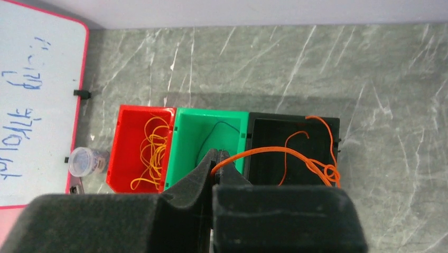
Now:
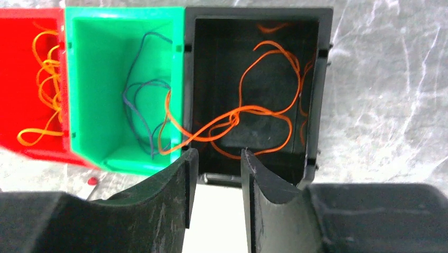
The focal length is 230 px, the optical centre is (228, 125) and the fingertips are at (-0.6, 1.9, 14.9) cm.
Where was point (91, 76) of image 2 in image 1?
[182, 147]
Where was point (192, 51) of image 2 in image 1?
[251, 138]
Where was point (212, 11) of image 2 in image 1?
[265, 115]
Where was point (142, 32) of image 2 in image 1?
[215, 121]
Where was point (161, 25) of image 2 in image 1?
[232, 119]
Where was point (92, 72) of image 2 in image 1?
[183, 144]
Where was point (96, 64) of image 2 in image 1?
[186, 139]
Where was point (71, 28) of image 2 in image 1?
[178, 118]
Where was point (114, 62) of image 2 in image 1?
[194, 138]
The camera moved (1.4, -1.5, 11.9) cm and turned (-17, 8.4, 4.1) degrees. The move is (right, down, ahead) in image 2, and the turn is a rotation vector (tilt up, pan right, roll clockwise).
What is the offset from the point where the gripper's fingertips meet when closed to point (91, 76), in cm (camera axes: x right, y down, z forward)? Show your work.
Same point in image 1: (182, 147)
Lens distortion: small
Without the rotation = (182, 147) rotated by (17, -8.4, -4.1) degrees = (144, 82)
Disparity in x = 144 - 91 = 53 px
Pixels from centre = 144 - 228 = -84 px
Depth = (focal length * move right - pixels from centre * move ahead) / disparity = (230 * 1.4 - (-84) * 11.9) / 53 = (322 - (-999.6)) / 53 = 1321.6 / 53 = 24.9 cm
Right of the camera: about -15.0 cm
Down from the camera: about -5.3 cm
Offset = (right, down, depth) - fingertips = (-15.0, -5.3, 24.9) - (-0.6, 1.9, 14.9) = (-14.4, -7.2, 10.0) cm
Is that point where the fingertips would close? no
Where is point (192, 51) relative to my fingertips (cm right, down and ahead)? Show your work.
Same point in image 1: (251, 138)
Lens distortion: small
Without the rotation = (251, 138) rotated by (17, -8.4, -4.1) degrees = (216, 68)
Disparity in x = 216 - 192 = 24 px
Pixels from centre = 216 - 228 = -12 px
Depth = (focal length * move right - pixels from centre * move ahead) / disparity = (230 * 1.4 - (-12) * 11.9) / 24 = (322 - (-142.8)) / 24 = 464.8 / 24 = 19.4 cm
Right of the camera = (x - centre x) * depth / focal length = (192 - 228) * 19.4 / 230 = -3.0 cm
Down from the camera = (y - centre y) * depth / focal length = (51 - 125) * 19.4 / 230 = -6.2 cm
Offset = (right, down, depth) - fingertips = (-3.0, -6.2, 19.4) - (-0.6, 1.9, 14.9) = (-2.4, -8.1, 4.5) cm
Is that point where the fingertips would close? no
